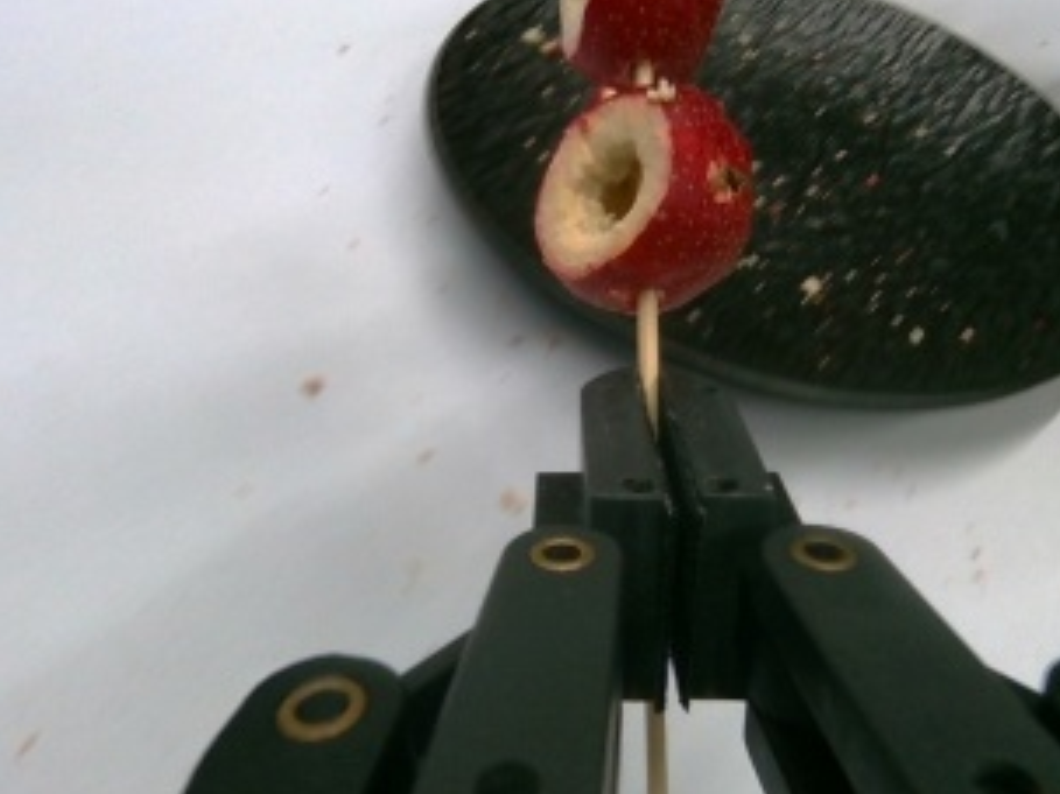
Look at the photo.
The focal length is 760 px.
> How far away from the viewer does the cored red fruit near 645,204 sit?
84 millimeters.
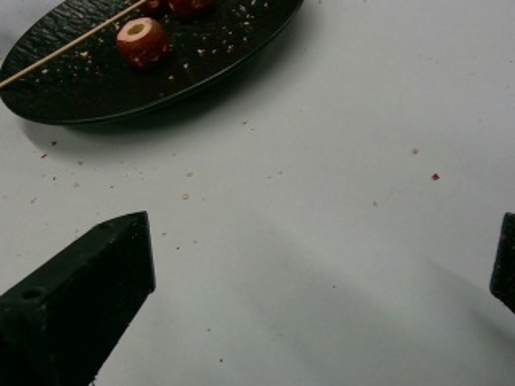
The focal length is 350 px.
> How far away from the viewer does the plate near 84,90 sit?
208 millimeters.
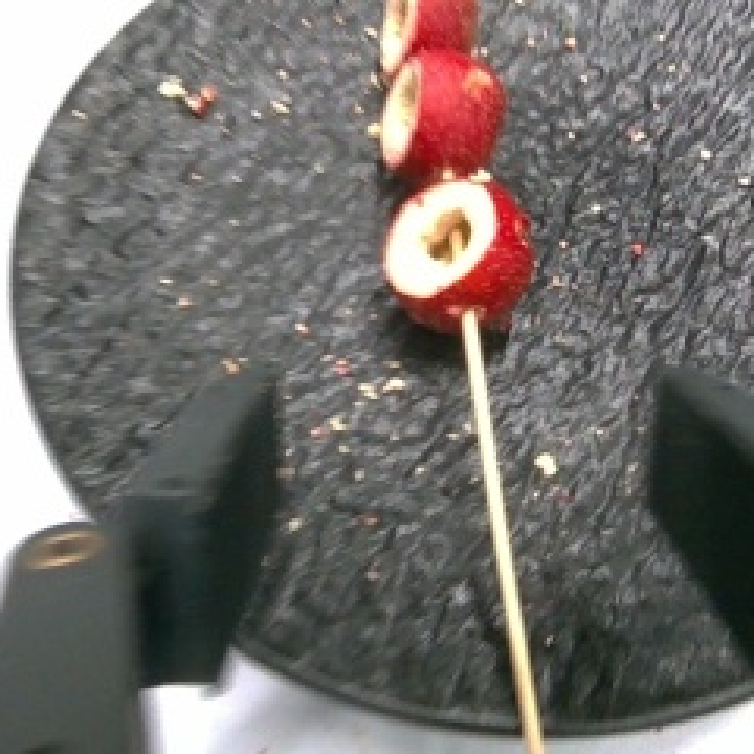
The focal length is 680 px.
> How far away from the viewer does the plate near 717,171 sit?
171 millimeters.
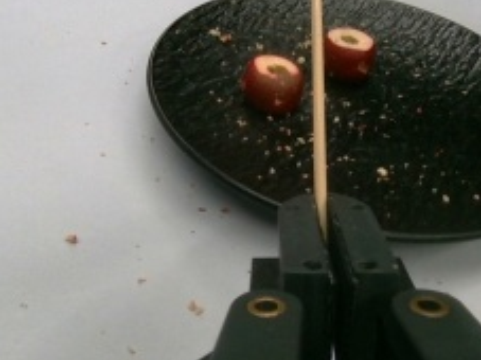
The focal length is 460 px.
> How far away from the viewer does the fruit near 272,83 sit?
212 millimeters.
